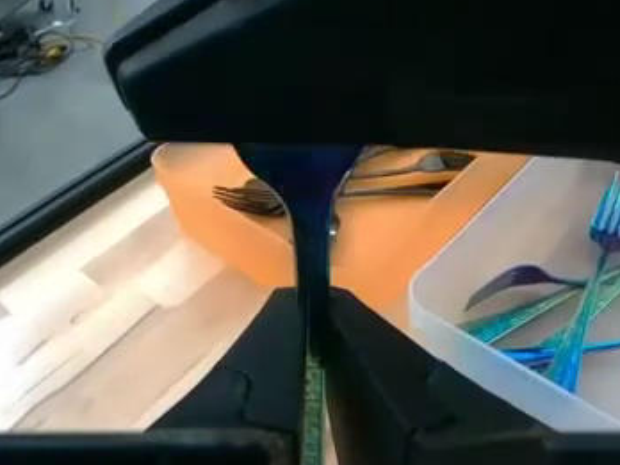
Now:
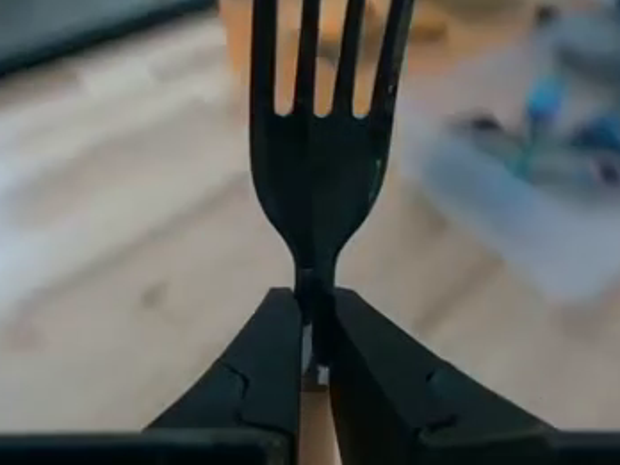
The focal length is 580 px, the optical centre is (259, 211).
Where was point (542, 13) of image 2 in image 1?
hidden
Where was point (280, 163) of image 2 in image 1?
moved
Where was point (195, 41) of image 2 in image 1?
[138, 210]
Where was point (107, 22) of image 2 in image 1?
[27, 211]
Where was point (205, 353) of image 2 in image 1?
out of view
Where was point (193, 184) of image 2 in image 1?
hidden
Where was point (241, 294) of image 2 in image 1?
out of view
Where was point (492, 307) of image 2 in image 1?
out of view
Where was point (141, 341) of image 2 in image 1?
out of view
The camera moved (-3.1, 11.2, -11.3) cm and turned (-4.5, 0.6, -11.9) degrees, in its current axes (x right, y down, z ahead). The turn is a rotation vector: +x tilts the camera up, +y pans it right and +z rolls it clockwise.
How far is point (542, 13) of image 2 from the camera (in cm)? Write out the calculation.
Same point in image 1: hidden, so can't triangulate
Depth by eye ≈ 53.8 cm
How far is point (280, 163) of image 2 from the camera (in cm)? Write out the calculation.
Same point in image 1: it moved, so can't triangulate
Depth by eye ≈ 10.2 cm
